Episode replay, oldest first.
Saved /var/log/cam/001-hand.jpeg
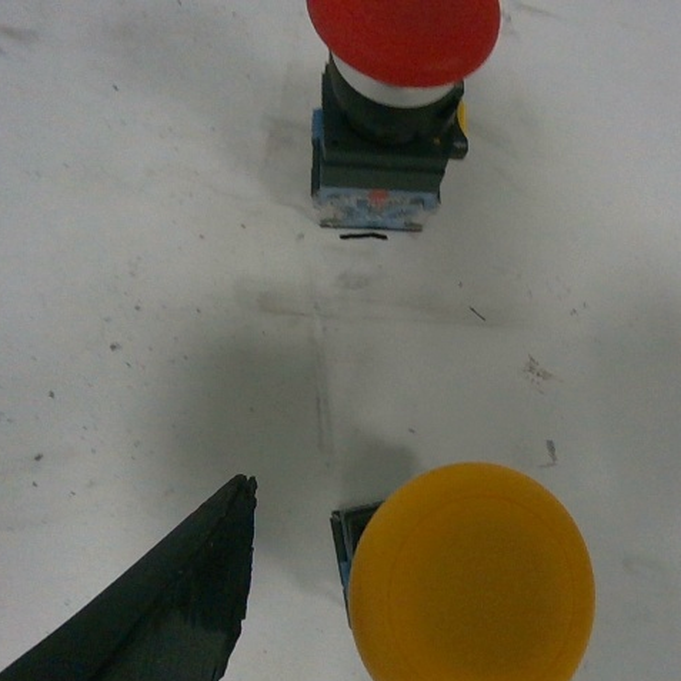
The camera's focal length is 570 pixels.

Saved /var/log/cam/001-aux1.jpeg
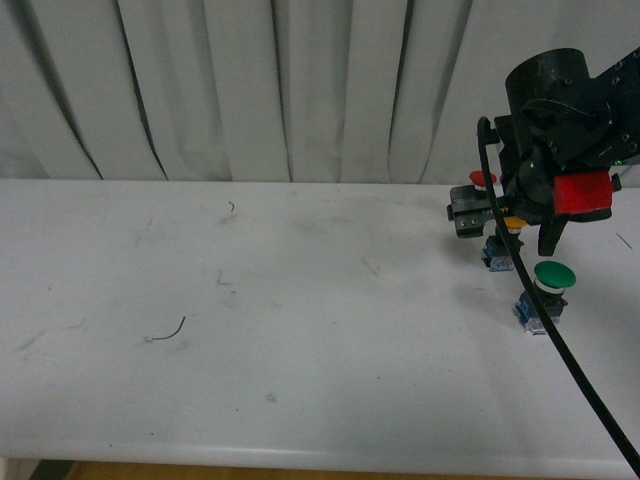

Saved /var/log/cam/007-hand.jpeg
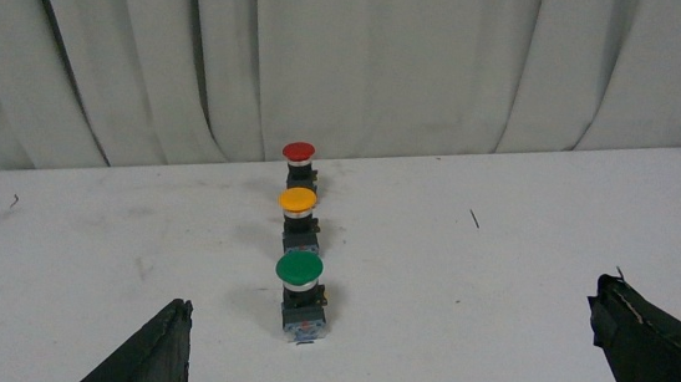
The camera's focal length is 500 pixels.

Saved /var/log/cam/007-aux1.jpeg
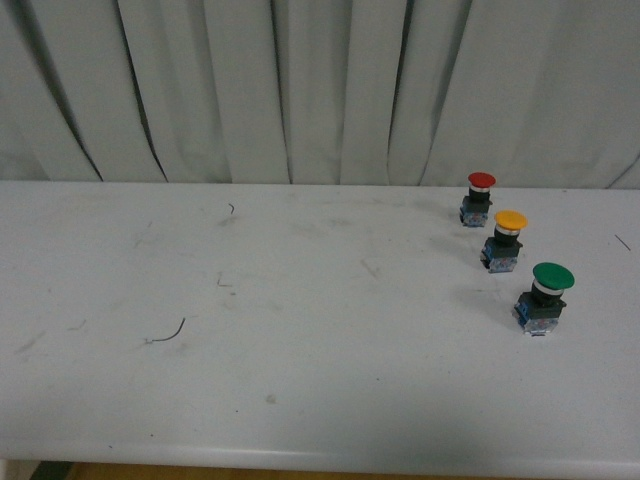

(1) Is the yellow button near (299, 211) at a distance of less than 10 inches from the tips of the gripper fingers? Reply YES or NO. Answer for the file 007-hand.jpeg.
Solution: NO.
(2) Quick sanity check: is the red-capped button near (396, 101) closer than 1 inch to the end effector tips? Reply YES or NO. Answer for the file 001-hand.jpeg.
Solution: NO.
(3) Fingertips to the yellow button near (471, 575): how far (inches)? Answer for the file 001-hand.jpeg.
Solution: 0.7 inches.
